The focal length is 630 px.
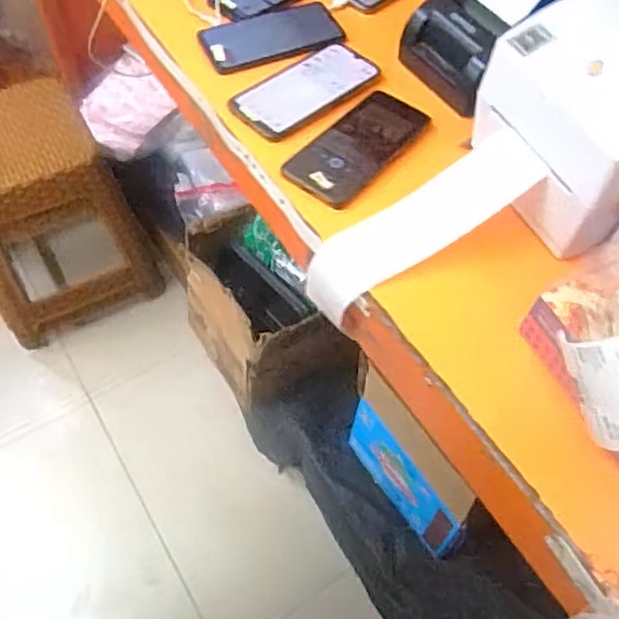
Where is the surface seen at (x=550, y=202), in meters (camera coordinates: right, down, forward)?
(0.215, -0.096, 0.541)

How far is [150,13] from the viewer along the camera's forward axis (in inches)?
33.29

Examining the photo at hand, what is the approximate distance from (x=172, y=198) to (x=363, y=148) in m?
0.99

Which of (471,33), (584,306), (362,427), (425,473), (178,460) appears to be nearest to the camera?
(584,306)

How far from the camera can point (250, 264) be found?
1.16 m

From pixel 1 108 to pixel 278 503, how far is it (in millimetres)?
971

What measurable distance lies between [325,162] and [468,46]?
8.11 inches

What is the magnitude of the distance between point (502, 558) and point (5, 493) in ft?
3.21

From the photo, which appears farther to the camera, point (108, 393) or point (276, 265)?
point (108, 393)

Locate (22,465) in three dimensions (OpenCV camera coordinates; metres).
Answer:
(-0.593, 0.323, 1.371)

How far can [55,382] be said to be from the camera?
4.856ft

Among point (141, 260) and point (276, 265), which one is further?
point (141, 260)

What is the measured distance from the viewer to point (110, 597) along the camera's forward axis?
121.3 cm

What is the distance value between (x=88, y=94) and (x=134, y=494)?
1032 mm

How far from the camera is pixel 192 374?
145.2 centimetres

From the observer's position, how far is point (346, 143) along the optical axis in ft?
2.12

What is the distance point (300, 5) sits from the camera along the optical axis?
0.79 metres

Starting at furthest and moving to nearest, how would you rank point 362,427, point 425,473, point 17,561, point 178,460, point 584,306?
1. point 178,460
2. point 17,561
3. point 362,427
4. point 425,473
5. point 584,306

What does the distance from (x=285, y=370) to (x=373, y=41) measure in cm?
57.5

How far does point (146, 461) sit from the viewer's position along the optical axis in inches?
54.51

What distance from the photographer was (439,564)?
3.695 ft

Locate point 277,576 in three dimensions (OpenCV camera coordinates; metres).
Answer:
(-0.059, 0.512, 1.238)

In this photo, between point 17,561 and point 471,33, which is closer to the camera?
point 471,33
